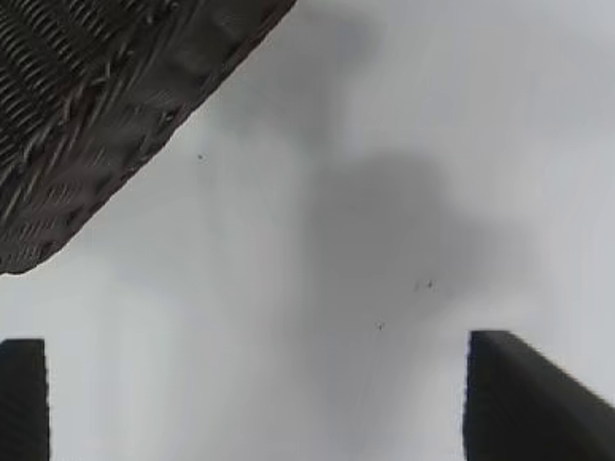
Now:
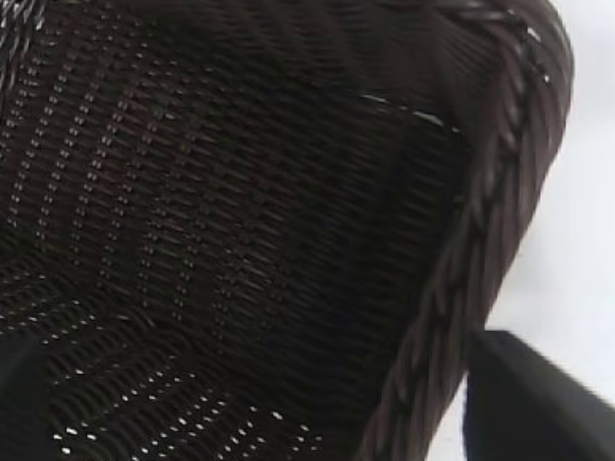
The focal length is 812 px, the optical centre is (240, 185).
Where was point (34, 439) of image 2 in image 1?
on the gripper
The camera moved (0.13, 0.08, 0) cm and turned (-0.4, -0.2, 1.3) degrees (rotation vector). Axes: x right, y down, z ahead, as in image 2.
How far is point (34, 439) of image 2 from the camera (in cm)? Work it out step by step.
In image 1: it moves with the camera, so can't triangulate
Depth by eye ≈ 11.4 cm
